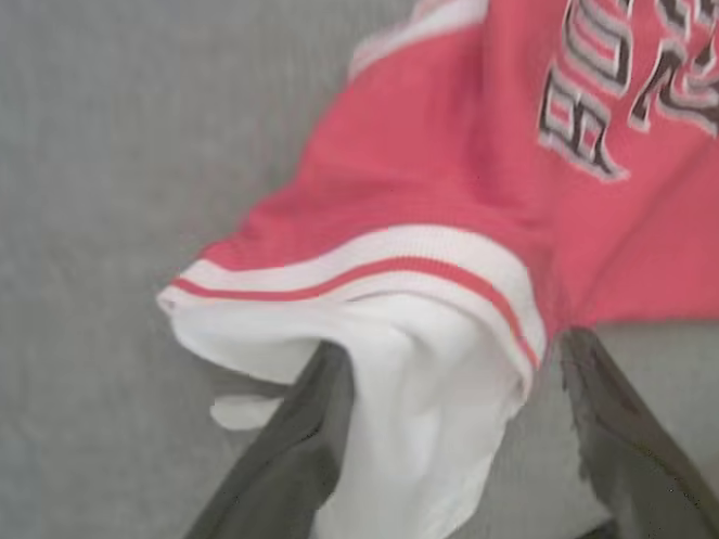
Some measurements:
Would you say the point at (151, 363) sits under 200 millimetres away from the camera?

Yes.

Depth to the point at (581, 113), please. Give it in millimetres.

Roughly 203 millimetres.

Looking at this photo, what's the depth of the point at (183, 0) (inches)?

Roughly 6.4 inches.

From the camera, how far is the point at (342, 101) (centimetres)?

Roughly 16.0 centimetres.

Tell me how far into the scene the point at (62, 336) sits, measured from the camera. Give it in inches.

Roughly 5.6 inches.

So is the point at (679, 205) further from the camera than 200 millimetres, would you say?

Yes.

